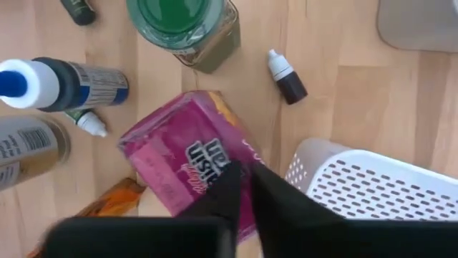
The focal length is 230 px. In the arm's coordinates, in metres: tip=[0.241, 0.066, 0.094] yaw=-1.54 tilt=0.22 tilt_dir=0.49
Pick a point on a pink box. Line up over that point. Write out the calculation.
Pink box: pixel (187, 166)
Going straight down, the gripper lands at: (250, 132)
Offset right in the image ≈ -0.026 m
Offset up in the image ≈ 0.006 m (measured in the arm's xy plane; from this camera angle, the point appears below the landing spot)
Image right, in the arm's axes = (cos(yaw), sin(yaw)) = (cos(-1.54), sin(-1.54)) = (0.031, -1.000)
Image up, in the arm's axes = (-sin(yaw), cos(yaw)) = (1.000, 0.031)
Move = offset right · image right + offset up · image up = -0.026 · (0.031, -1.000) + 0.006 · (1.000, 0.031) = (0.005, 0.026) m
Goal = tip + move = (0.241, 0.066) + (0.005, 0.026) = (0.246, 0.092) m
Length of the move = √(0.005² + 0.026²) = 0.026 m
Lined up to begin with (within 0.02 m)? 0.026 ≥ 0.02, so no
